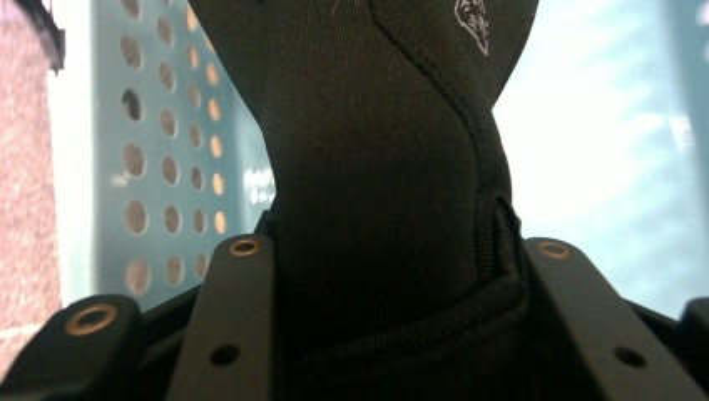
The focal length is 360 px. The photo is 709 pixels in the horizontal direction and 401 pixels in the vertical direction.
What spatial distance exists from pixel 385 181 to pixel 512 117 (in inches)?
4.18

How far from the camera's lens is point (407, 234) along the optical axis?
6.8cm

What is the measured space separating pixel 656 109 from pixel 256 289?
6.83 inches

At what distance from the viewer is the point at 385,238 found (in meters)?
0.068

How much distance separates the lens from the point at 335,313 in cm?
7.0

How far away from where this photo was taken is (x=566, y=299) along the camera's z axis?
6.4 cm

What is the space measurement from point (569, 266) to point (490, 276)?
0.018 m

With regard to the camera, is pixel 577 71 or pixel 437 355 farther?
pixel 577 71

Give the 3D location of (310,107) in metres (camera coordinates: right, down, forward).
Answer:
(-0.008, -0.017, 0.068)

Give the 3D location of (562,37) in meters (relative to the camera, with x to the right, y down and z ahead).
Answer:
(0.088, -0.069, 0.153)

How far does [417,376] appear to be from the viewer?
0.064m

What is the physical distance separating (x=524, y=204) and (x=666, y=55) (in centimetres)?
8.8

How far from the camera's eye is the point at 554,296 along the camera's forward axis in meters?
0.065

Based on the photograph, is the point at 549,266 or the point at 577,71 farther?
the point at 577,71

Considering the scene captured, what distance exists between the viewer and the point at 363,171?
0.221 ft

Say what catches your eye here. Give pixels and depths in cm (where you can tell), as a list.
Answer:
- black glove (385, 151): 6.7 cm
- basket wall (158, 167)

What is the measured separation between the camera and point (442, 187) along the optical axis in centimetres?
6.8
